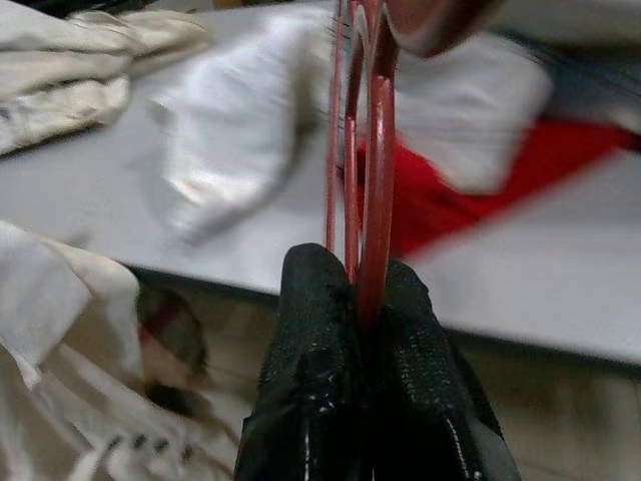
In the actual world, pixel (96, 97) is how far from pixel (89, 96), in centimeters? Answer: 0.7 centimeters
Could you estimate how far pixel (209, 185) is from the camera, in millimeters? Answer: 277 millimeters
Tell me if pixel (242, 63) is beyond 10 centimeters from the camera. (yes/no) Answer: yes
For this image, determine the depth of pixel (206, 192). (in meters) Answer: 0.273 meters
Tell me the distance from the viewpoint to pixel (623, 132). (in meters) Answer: 0.252 meters
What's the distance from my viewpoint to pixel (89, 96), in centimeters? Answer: 45.8 centimeters
